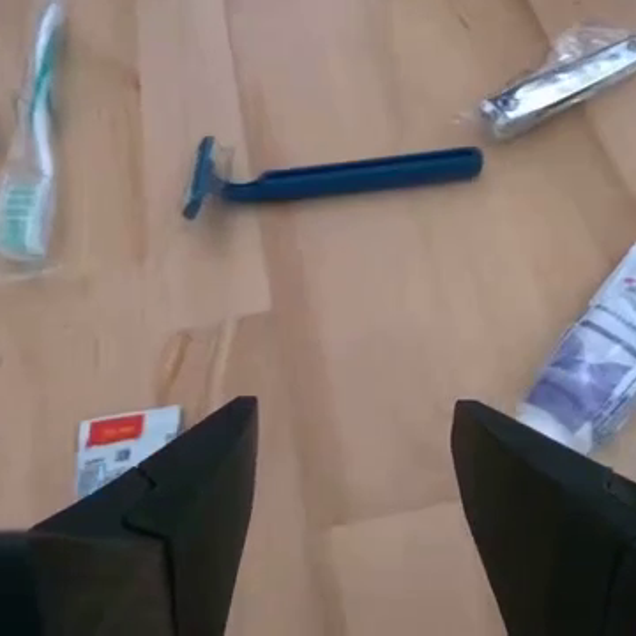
[request] Would turning the camera right swing it toward or away from the toothpaste tube?
[reply] Toward
[request] If the robot was trying to centre the toothpaste tube, did its aim overshoot to the left?
[reply] Yes
